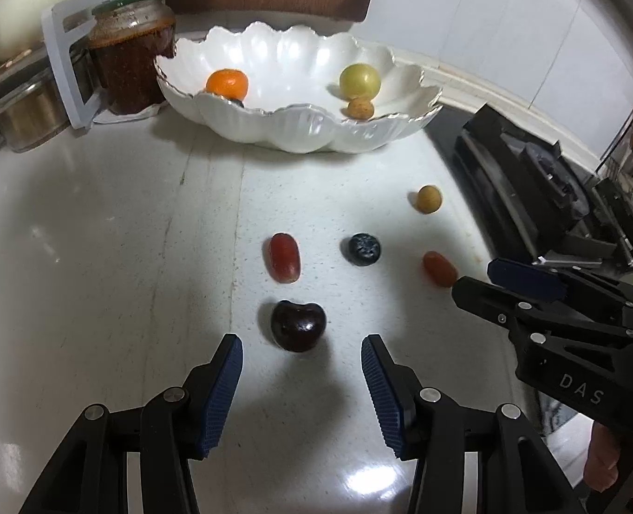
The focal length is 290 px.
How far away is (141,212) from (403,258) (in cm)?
19.3

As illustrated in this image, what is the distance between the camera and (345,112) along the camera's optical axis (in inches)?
10.93

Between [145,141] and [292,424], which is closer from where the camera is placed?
[292,424]

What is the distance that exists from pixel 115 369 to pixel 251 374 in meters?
0.080

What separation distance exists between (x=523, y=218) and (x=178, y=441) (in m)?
0.311

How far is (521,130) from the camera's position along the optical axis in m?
0.258

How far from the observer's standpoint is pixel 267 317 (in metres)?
0.157

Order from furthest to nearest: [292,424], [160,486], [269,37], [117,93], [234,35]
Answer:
[269,37] > [234,35] > [117,93] > [292,424] > [160,486]

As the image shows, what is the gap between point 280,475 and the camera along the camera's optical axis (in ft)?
0.365

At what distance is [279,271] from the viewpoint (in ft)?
0.534

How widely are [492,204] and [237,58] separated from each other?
1.112 feet

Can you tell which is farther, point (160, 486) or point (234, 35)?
point (234, 35)

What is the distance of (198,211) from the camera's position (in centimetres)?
18.9

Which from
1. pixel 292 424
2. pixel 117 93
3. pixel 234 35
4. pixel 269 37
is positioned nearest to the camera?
pixel 292 424

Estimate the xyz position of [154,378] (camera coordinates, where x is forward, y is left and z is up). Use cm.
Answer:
(12.5, 8.6, -6.5)

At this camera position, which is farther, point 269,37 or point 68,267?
point 269,37

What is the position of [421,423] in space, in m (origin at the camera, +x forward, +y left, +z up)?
(0.068, -0.031, -0.047)

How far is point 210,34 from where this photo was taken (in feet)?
0.824

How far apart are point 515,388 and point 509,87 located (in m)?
0.538

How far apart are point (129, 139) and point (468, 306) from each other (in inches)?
12.50

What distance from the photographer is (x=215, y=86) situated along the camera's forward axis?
0.757ft

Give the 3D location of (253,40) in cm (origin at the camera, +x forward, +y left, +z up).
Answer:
(28.9, 7.7, 28.5)

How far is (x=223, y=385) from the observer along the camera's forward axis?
0.086 metres
